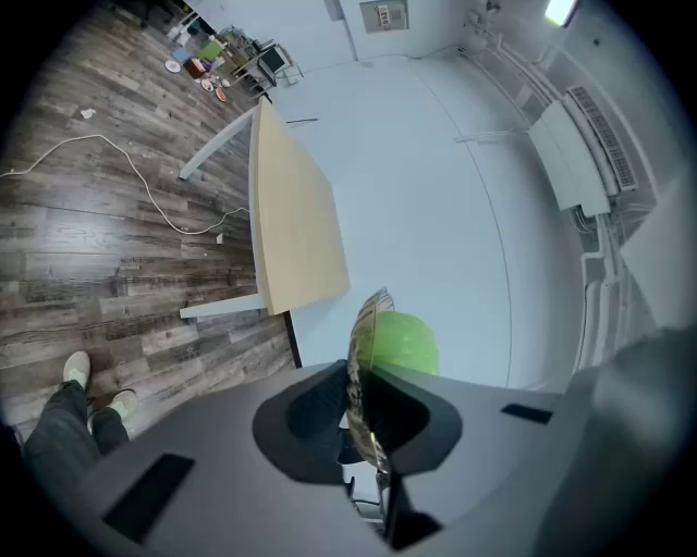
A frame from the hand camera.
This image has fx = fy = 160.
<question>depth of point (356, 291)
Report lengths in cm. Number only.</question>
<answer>140.7</answer>
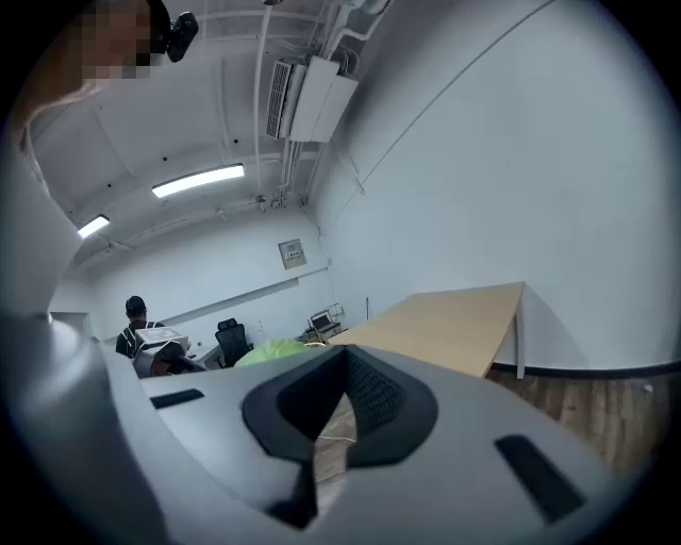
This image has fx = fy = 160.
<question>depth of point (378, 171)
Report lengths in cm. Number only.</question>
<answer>147.6</answer>
